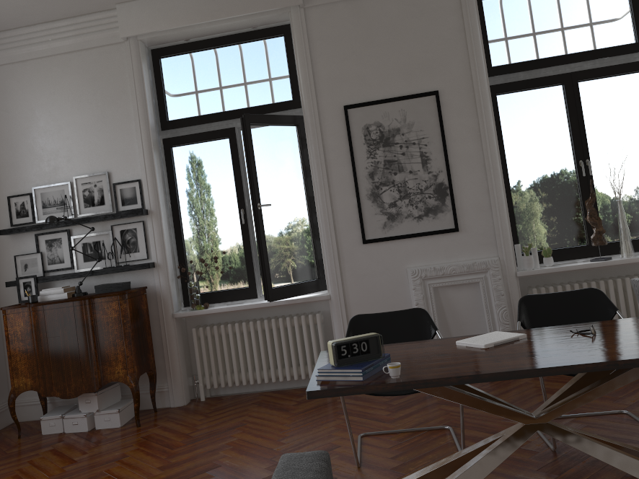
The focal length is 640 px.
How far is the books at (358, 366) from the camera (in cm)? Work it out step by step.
Edge pixels: (318, 372), (390, 360)
True size ≈ 37.5 cm
Size in pixels = sqrt((390 - 318)^2 + (372 - 360)^2) = 73 px
Distance from the camera = focal length * true size / size in pixels = 640 * 37.5 / 73 = 328.8 cm
